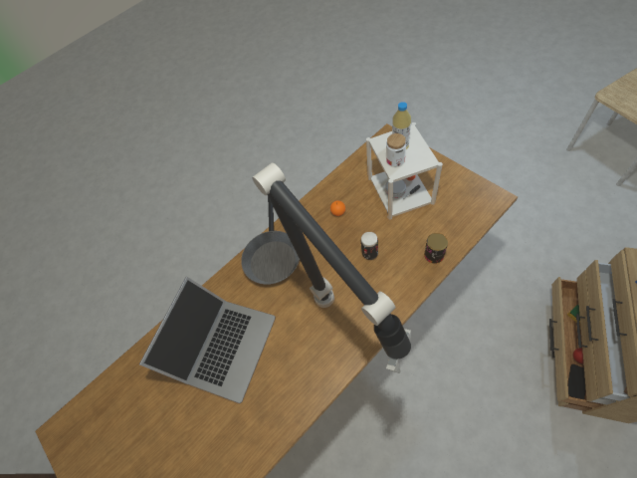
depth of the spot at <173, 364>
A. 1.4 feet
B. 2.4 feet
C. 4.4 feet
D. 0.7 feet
C.
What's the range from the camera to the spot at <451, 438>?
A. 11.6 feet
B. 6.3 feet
B.
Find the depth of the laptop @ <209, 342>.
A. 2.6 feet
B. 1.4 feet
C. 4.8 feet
C.
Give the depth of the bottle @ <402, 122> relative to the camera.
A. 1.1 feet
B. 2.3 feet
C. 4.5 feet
C.
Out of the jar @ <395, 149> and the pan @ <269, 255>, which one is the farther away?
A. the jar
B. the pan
B.
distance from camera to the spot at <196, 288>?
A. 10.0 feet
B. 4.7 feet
B.
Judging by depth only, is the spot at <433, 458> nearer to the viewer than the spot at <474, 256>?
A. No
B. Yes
B.
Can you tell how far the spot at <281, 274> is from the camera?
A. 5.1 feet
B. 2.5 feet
A.
